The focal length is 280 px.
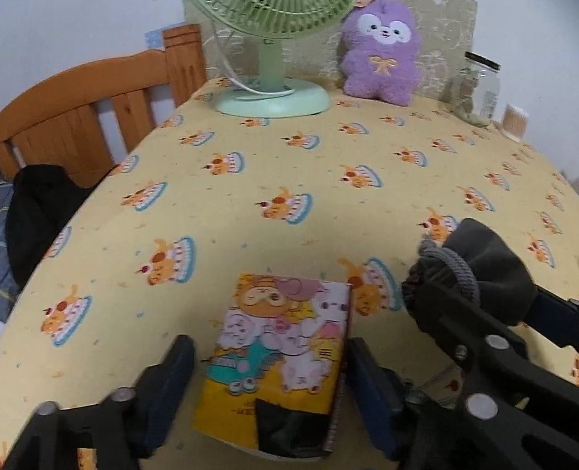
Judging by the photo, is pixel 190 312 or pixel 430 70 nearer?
pixel 190 312

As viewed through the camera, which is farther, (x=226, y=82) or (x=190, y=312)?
(x=226, y=82)

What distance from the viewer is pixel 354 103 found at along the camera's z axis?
41.0 cm

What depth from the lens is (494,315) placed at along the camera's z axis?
9.0cm

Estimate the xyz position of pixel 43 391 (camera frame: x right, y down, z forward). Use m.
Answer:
(-0.131, 0.080, 0.087)

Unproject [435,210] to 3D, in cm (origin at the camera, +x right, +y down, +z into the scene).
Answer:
(11.9, -2.2, 20.5)

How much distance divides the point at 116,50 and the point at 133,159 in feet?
1.46

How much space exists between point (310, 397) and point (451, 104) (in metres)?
0.59

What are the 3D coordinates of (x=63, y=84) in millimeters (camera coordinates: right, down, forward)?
(-538, -403, 447)

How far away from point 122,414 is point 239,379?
4.5 cm

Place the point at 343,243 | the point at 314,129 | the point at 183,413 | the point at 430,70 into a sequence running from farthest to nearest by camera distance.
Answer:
the point at 430,70 > the point at 314,129 > the point at 343,243 > the point at 183,413

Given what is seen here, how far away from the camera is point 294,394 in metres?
0.09

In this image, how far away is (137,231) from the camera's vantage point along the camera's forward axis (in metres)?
0.18

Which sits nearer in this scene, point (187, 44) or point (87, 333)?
point (87, 333)

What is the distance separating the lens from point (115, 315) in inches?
5.06

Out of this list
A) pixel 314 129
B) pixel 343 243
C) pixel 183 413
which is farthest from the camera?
pixel 314 129

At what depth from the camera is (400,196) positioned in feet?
0.70

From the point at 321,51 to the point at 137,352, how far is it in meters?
0.58

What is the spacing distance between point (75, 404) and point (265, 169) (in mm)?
220

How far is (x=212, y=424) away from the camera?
0.08 m

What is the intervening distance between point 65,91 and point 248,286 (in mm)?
748

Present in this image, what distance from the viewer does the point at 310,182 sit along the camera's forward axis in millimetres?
224

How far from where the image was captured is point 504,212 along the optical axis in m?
0.21
